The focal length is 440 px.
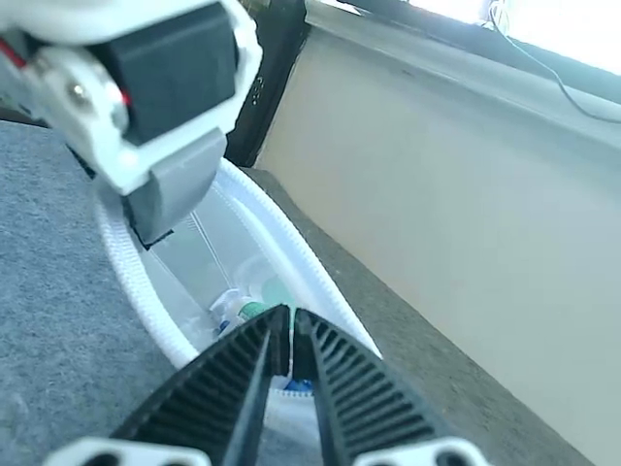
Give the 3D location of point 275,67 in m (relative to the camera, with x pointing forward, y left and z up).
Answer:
(0.666, 0.072, 0.252)

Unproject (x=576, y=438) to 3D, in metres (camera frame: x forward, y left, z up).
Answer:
(0.392, -0.228, -0.184)

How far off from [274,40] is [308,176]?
207 mm

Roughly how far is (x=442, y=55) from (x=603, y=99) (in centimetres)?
17.2

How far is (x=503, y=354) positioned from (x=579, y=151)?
207 millimetres

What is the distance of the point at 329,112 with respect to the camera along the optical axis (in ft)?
2.035

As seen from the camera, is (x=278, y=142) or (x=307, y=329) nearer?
(x=307, y=329)

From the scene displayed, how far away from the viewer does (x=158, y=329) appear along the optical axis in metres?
0.133

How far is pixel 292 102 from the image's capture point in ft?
2.216

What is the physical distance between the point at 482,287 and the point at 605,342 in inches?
4.57

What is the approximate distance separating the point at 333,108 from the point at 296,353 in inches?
21.19

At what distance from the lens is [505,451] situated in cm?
34.2

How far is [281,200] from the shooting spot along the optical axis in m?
0.639

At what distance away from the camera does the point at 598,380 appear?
0.384m

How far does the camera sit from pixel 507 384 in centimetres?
43.4

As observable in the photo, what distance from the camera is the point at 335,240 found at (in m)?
0.600

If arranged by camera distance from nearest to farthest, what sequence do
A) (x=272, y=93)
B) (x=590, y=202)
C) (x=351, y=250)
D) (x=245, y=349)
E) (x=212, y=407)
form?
(x=212, y=407)
(x=245, y=349)
(x=590, y=202)
(x=351, y=250)
(x=272, y=93)

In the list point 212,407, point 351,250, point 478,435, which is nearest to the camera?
point 212,407

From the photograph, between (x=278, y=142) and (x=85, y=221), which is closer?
(x=85, y=221)

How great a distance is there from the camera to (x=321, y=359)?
107mm

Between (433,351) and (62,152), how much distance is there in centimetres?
44.5

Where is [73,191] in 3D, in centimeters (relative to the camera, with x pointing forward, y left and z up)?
(41.1, 23.3, 3.9)

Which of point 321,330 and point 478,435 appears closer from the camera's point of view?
point 321,330
